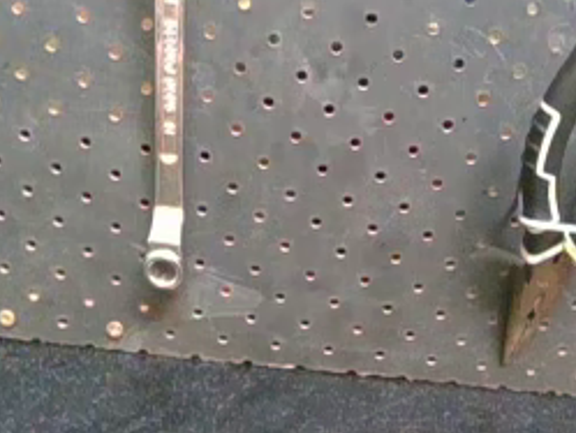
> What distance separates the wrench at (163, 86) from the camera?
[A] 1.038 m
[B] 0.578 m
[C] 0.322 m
[C]
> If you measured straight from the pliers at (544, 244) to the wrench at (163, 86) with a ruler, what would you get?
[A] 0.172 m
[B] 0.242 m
[A]
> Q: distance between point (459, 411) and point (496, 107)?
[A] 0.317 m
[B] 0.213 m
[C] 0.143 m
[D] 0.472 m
[C]
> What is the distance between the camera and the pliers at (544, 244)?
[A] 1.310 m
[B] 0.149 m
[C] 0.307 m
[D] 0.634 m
[C]
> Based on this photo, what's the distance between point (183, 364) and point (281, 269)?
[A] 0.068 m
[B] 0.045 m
[A]
